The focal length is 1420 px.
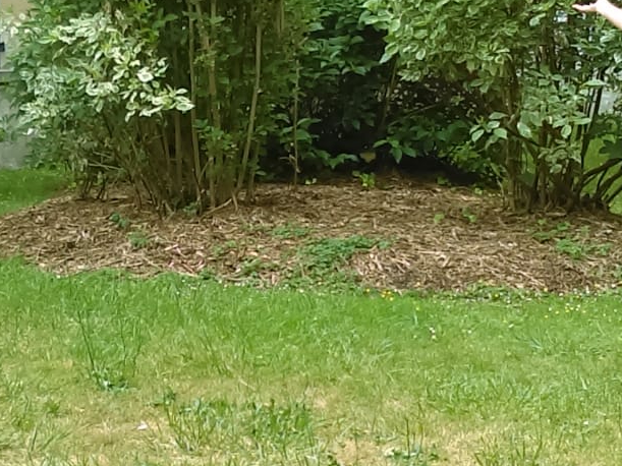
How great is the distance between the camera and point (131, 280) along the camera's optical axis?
345 inches

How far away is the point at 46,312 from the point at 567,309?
293cm

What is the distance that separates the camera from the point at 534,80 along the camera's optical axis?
32.1 ft

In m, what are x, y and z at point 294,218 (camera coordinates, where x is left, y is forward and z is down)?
(0.12, 10.14, -0.11)

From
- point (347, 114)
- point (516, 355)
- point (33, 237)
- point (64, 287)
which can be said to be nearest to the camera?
point (516, 355)

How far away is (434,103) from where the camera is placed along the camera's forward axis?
1209 cm

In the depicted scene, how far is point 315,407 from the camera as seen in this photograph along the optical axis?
5.83 metres

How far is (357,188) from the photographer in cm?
1148

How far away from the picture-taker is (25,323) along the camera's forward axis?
722 centimetres

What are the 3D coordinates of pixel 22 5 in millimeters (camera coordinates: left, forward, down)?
(3034, 14742, -2395)

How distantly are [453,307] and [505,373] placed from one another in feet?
5.48

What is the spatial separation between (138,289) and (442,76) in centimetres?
371

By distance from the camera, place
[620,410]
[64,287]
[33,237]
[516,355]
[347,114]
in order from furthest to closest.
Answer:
[347,114]
[33,237]
[64,287]
[516,355]
[620,410]

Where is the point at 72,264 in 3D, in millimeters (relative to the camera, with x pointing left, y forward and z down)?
(1580, 9362, 206)

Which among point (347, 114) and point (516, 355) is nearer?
point (516, 355)

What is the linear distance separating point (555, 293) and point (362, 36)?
3952 mm

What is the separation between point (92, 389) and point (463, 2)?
4.62m

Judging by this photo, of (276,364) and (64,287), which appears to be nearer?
(276,364)

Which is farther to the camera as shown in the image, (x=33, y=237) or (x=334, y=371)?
(x=33, y=237)

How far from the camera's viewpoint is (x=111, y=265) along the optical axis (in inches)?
365

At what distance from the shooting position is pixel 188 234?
9.71 metres

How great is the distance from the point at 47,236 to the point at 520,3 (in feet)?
12.1

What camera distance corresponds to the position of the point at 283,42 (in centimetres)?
1028
